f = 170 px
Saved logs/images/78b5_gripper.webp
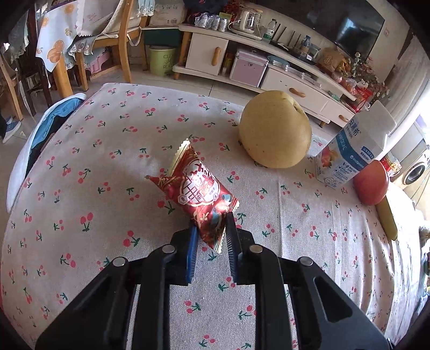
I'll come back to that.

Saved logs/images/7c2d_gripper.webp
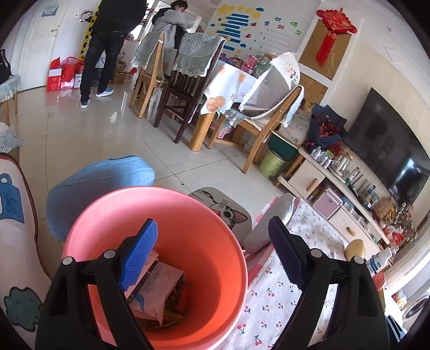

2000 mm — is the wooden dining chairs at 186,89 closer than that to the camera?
Yes
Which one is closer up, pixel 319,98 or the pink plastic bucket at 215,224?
The pink plastic bucket at 215,224
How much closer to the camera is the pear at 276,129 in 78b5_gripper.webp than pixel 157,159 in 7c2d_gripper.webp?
994 mm
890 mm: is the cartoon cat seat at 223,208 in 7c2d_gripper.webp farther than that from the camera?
No
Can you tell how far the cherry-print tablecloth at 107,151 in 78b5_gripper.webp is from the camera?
148 mm
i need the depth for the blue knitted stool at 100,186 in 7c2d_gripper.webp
240 mm
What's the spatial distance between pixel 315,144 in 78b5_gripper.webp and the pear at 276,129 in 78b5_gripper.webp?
143 mm
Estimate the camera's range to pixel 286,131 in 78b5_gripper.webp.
132 mm
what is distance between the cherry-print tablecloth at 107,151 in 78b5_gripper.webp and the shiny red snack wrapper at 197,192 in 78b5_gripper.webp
115 mm
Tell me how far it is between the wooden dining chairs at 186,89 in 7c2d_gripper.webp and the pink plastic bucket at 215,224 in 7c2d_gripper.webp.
1255 mm
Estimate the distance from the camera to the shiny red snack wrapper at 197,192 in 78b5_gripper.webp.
108 mm
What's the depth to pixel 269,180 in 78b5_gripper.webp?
171 mm
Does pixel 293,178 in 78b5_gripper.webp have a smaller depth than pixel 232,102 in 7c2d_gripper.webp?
Yes
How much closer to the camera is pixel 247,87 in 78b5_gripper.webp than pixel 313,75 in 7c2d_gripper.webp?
190 mm
